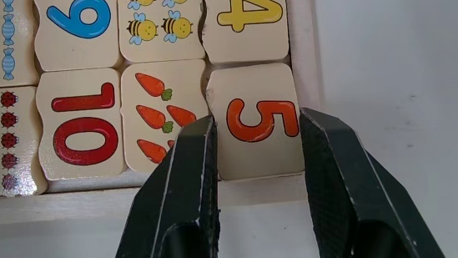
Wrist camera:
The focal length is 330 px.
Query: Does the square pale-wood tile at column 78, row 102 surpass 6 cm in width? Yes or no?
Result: no
